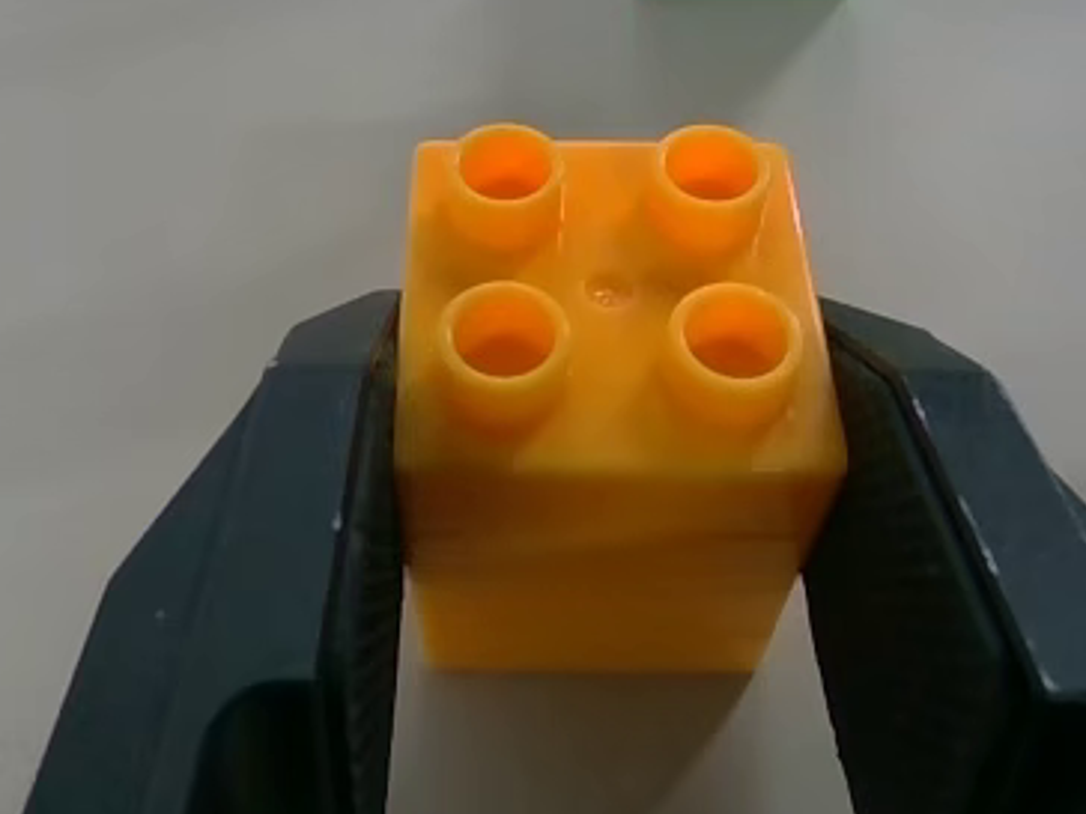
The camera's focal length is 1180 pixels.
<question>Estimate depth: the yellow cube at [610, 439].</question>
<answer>8 cm</answer>
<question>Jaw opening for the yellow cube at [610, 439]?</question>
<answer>3 cm</answer>
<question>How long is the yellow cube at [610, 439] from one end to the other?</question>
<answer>4 cm</answer>
